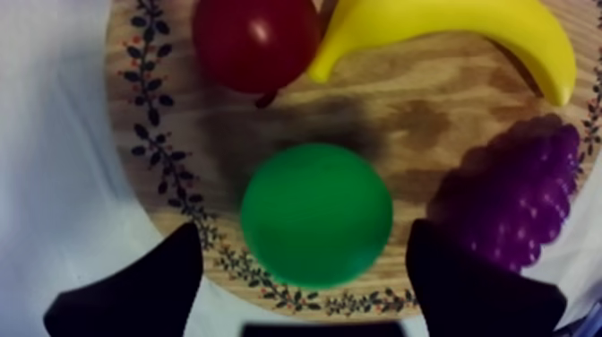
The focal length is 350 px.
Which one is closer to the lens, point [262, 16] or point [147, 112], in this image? point [262, 16]
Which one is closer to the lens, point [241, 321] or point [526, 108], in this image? point [526, 108]
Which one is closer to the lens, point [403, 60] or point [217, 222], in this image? point [403, 60]
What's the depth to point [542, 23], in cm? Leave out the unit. 13.1
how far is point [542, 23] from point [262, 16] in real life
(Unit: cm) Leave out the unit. 13.7
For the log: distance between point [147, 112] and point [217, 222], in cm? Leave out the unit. 7.6
